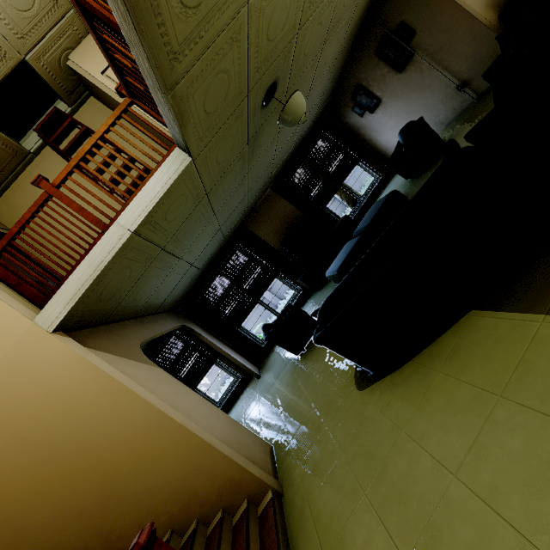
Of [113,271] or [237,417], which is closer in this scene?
[113,271]

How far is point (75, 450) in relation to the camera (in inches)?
103

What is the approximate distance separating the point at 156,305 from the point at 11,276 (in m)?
2.64

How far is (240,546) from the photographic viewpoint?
2.28 metres

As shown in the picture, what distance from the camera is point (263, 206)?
312 inches

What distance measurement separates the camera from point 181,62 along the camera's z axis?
6.34ft

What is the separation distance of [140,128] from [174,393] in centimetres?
313

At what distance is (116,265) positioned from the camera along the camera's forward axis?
9.76ft

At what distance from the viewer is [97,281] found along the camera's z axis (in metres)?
2.83

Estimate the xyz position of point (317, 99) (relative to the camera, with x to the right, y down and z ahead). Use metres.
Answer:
(0.97, -4.02, 6.29)

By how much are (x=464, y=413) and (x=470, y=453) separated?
0.23 m

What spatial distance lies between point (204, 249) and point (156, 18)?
460 cm

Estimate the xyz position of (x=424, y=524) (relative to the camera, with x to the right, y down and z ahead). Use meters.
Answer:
(0.79, 1.33, 1.46)

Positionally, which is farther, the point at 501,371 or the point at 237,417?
the point at 237,417

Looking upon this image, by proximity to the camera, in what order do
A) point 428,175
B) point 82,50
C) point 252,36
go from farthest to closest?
point 428,175, point 82,50, point 252,36

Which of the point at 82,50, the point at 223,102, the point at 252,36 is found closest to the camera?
the point at 252,36

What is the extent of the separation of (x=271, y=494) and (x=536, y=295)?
2.78m

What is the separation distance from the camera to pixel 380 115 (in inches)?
288

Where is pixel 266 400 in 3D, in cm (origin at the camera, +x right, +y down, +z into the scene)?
(-16, 239, 526)

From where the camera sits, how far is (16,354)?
2.62 meters

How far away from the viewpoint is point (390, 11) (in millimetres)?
5199

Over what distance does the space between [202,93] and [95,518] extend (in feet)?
13.1

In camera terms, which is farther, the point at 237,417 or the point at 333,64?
the point at 237,417
